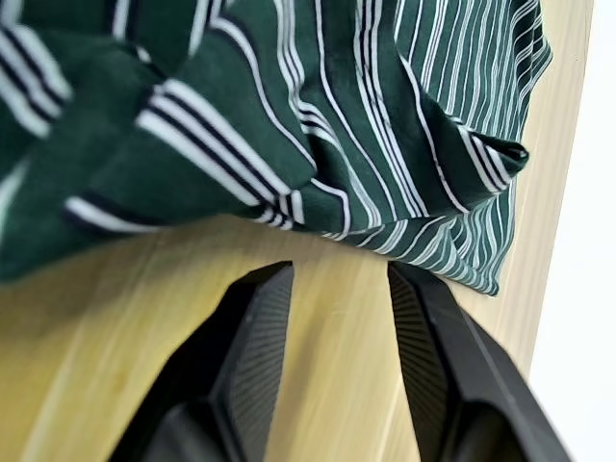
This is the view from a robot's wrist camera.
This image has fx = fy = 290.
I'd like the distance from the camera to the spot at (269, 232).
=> 11.7 cm
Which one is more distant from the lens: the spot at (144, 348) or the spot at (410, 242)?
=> The spot at (410, 242)
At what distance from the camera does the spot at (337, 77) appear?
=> 11.9 cm
